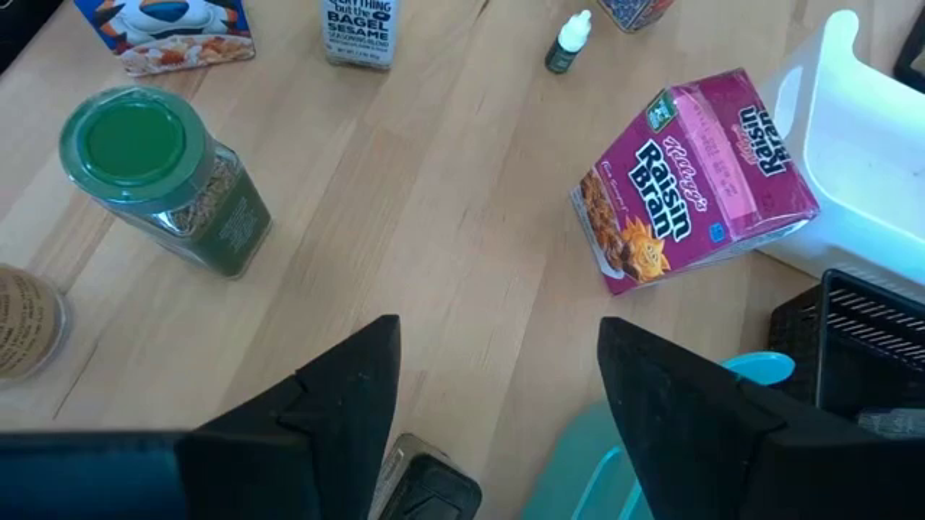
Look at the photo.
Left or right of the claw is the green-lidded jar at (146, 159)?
left

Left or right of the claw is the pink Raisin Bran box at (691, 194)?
right

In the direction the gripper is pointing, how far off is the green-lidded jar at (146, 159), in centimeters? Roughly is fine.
~6 centimeters

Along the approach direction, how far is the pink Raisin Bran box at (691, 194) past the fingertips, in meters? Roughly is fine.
~0.10 meters

